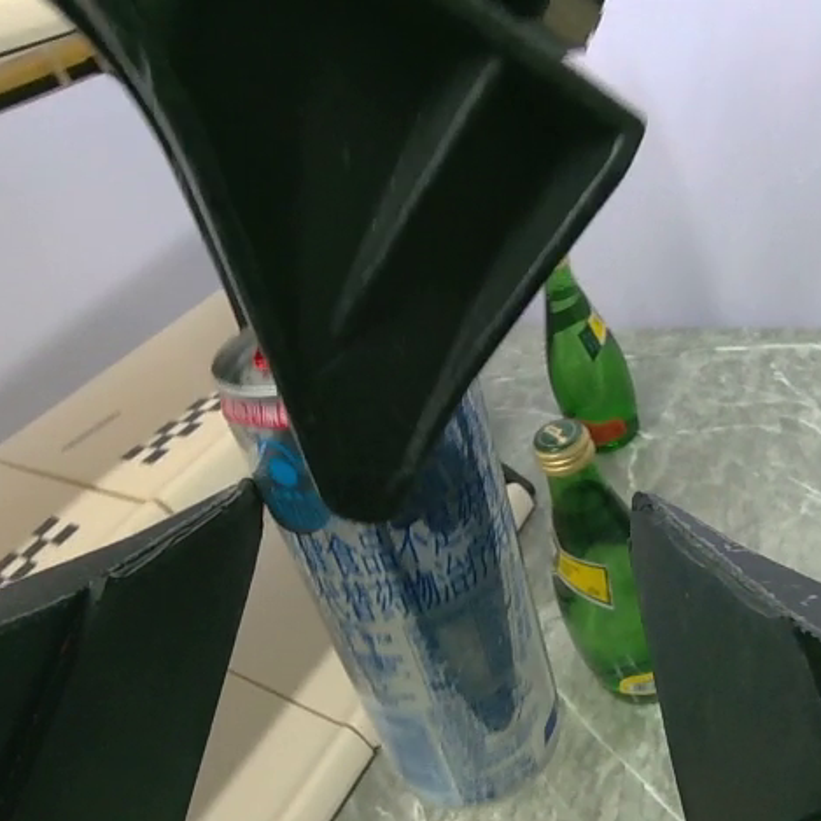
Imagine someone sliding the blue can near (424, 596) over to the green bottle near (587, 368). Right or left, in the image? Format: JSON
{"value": "right"}
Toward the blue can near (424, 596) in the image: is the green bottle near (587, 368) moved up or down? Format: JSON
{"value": "down"}
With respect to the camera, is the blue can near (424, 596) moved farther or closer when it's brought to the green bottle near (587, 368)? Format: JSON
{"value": "farther"}
